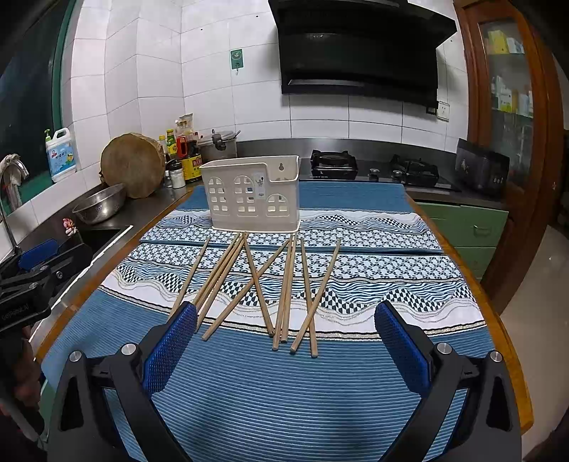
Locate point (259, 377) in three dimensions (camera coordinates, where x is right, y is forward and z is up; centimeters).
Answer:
(-2.5, 19.9, -14.4)

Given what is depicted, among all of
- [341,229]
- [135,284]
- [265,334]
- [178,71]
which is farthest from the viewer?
[178,71]

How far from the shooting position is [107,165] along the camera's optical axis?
72.8cm

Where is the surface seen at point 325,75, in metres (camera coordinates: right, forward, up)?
(0.220, 0.883, 0.869)

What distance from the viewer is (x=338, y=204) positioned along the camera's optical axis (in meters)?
0.541

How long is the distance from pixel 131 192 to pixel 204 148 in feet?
1.416

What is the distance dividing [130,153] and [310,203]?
780 mm

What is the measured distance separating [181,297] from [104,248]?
1.314 ft

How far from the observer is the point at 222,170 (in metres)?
0.387

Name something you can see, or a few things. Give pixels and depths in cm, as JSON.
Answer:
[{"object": "ribbed blue woven cloth", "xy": [284, 391], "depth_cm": 18.5}]

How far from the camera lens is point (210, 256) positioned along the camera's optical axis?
0.393 metres

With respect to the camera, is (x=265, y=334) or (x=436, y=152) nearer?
(x=265, y=334)

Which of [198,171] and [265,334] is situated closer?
[265,334]

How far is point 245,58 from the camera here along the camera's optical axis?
90.0 cm

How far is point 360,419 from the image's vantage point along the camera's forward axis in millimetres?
148

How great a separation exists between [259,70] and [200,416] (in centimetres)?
138.1

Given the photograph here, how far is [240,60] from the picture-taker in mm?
912

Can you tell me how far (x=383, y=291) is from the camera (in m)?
0.289
